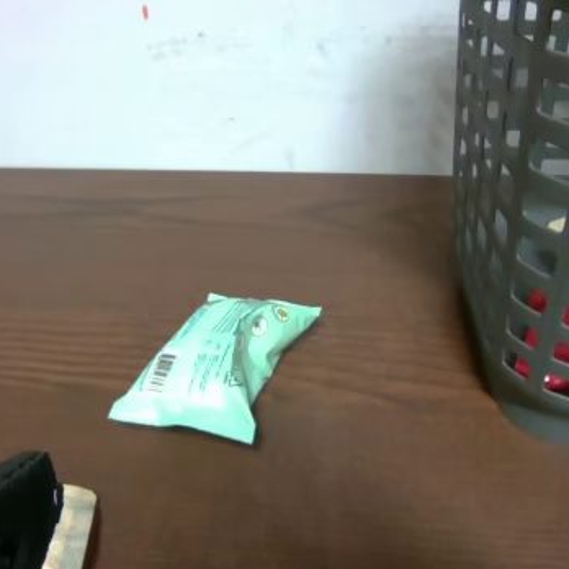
<question>Figure out whether the teal packet lies left or right of the hand.</question>
<answer>Left</answer>
<question>Estimate how far from the lens the teal packet is. Measure in centimetres.</question>
<answer>29.0 centimetres</answer>
